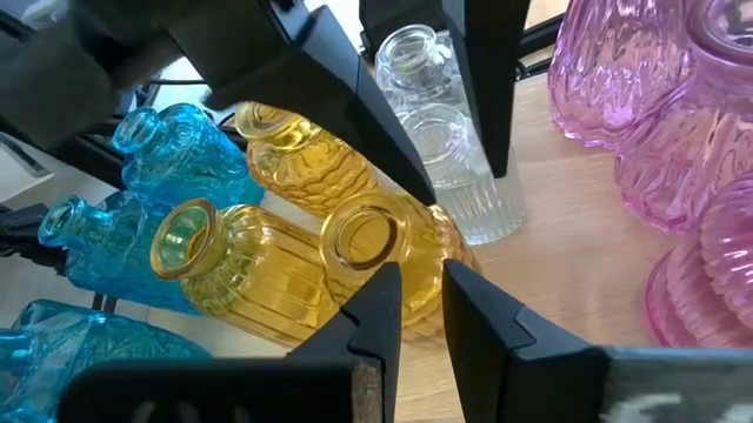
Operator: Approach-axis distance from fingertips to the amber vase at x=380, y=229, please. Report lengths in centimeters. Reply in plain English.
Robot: The fingertips would come level with the amber vase at x=380, y=229 after a forward move of 3.8 cm.
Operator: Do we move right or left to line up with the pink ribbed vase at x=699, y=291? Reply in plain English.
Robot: The pink ribbed vase at x=699, y=291 lies to the gripper's right.
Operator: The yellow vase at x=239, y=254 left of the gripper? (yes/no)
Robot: yes
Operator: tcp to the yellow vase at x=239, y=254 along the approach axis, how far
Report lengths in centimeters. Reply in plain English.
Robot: Projected onto the approach axis, the distance from the fingertips to the yellow vase at x=239, y=254 comes to 5.1 cm.
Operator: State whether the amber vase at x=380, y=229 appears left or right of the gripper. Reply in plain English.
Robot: The lateral correction needed for the amber vase at x=380, y=229 is to the left.
